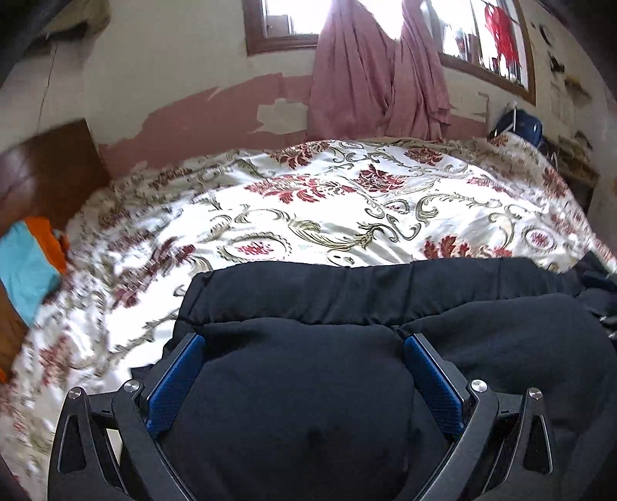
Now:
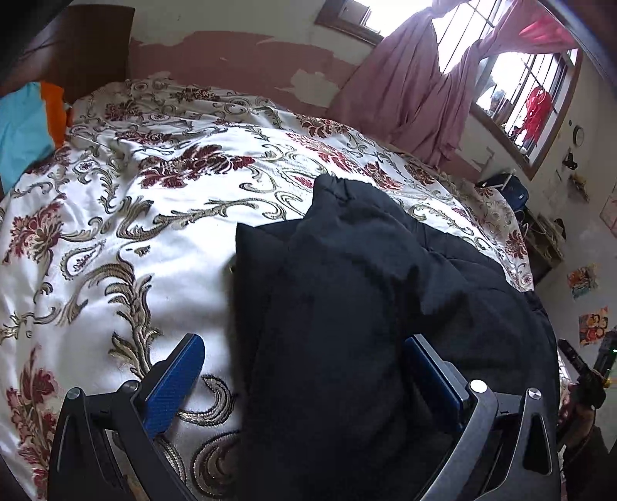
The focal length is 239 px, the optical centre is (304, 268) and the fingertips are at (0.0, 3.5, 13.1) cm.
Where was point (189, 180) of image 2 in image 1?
[141, 293]
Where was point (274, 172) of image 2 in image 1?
[214, 253]
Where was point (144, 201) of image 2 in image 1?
[107, 331]
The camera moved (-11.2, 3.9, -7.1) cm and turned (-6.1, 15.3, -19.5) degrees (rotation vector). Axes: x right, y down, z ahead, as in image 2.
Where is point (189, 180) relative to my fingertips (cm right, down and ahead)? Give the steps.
In image 1: (141, 293)
Lens distortion: too large to triangulate
Depth by eye ~ 25.2 cm
Right of the camera ~ -14.0 cm
Down from the camera ~ -10.7 cm
From the fingertips = (right, down, depth) - fingertips = (-14.0, -10.7, 25.2) - (0.0, 3.5, 13.1) = (-14.0, -14.2, 12.1) cm
Between the fingers? no
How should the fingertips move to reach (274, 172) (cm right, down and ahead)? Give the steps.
In image 1: (214, 253)
Lens distortion: small
With the camera's turn undone = (214, 253) rotated by (6.1, -15.3, 19.5) degrees = (147, 177)
Disparity in x = 147 - 274 = -127 px
Pixels from centre = 147 - 304 = -157 px
Depth = (focal length * move right - pixels from centre * move ahead) / disparity = (239 * (-11.2) - (-157) * (-7.1)) / (-127) = (-2676.8 - 1114.7) / (-127) = -3791.5 / (-127) = 29.9 cm
Right of the camera ~ -4.0 cm
Down from the camera ~ -12.9 cm
From the fingertips = (right, down, depth) - fingertips = (-4.0, -12.9, 29.9) - (0.0, 3.5, 13.1) = (-4.0, -16.4, 16.8) cm
Between the fingers? no
